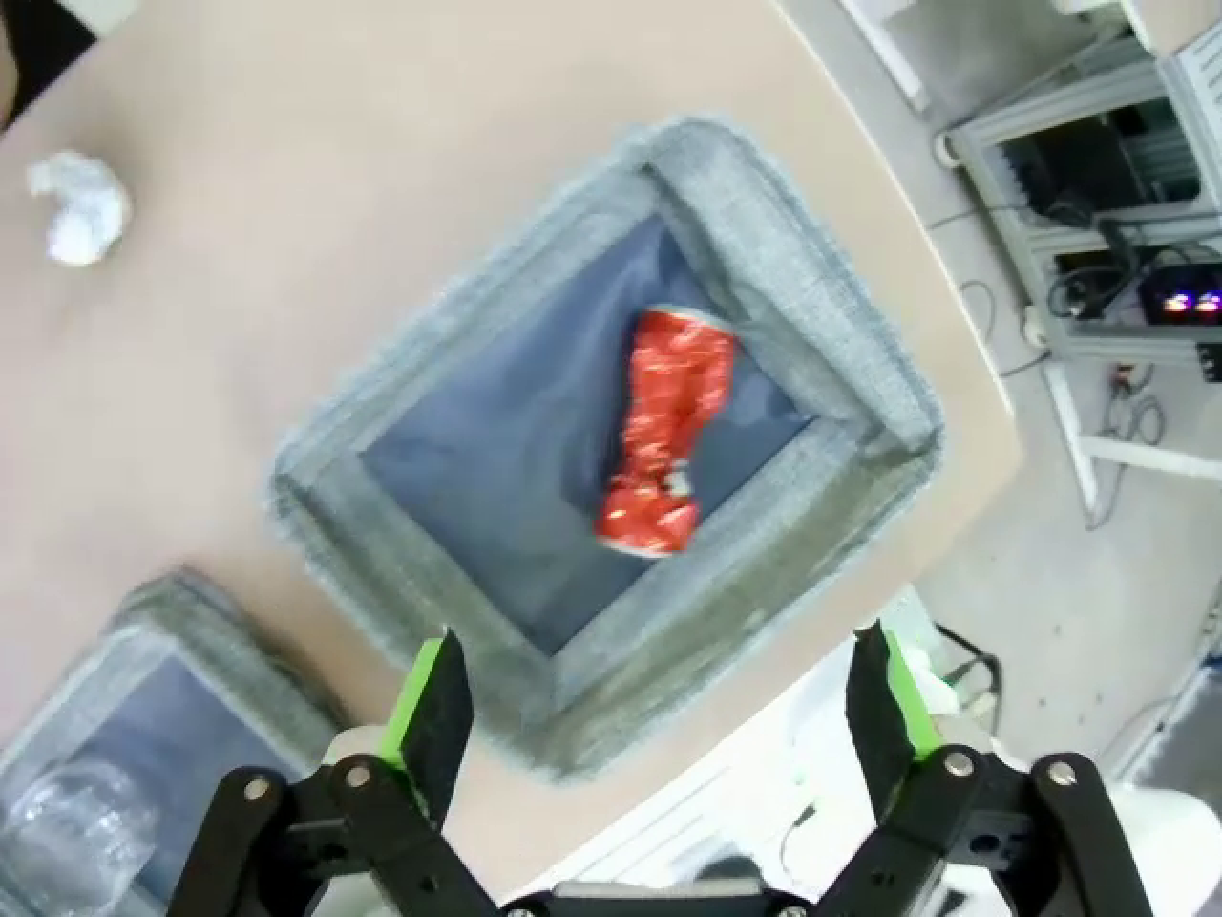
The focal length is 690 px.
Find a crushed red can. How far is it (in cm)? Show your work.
Location: (680, 367)
Endpoints: (643, 554), (693, 309)
Apparent span = √((693 - 643)² + (554 - 309)²) = 250 px
True span ≈ 12.5 cm
Distance = focal length × true span / apparent span = 690 × 12.5 / 250 = 34.5 cm
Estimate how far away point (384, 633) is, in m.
0.30
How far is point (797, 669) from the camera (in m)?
0.44
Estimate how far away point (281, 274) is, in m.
0.33
